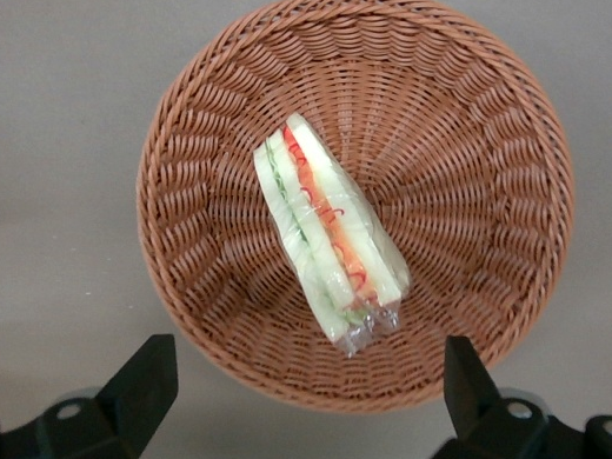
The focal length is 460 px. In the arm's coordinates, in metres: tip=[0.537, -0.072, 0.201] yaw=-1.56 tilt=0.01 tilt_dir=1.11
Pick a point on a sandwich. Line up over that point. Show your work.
Sandwich: at (330, 228)
Spot straight below the gripper: (325, 268)
Gap right in the image ≈ 0.001 m
Gap up in the image ≈ 0.017 m
Image right, in the arm's axes = (cos(yaw), sin(yaw)) = (cos(-1.56), sin(-1.56)) = (0.011, -1.000)
Image up, in the arm's axes = (-sin(yaw), cos(yaw)) = (1.000, 0.011)
Move = gap right · image right + gap up · image up = 0.001 · (0.011, -1.000) + 0.017 · (1.000, 0.011) = (0.017, -0.001) m
Goal = tip + move = (0.537, -0.072) + (0.017, -0.001) = (0.554, -0.073) m
Distance to move = √(0.017² + (-0.001)²) = 0.017 m
Lined up already (within 0.02 m)? 0.017 < 0.02, so yes
